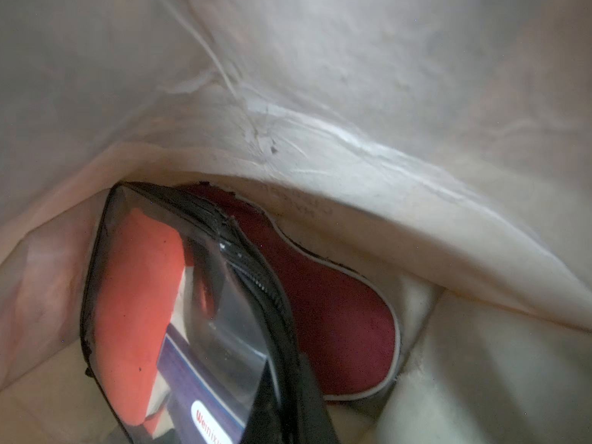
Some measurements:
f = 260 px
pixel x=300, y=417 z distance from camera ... 2.6 inches.
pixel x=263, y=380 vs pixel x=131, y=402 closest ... Pixel x=263, y=380.
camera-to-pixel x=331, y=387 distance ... 6.7 inches.
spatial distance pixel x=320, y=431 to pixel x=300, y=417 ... 0.3 inches.
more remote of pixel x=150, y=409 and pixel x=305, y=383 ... Pixel x=150, y=409.
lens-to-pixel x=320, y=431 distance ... 2.4 inches.
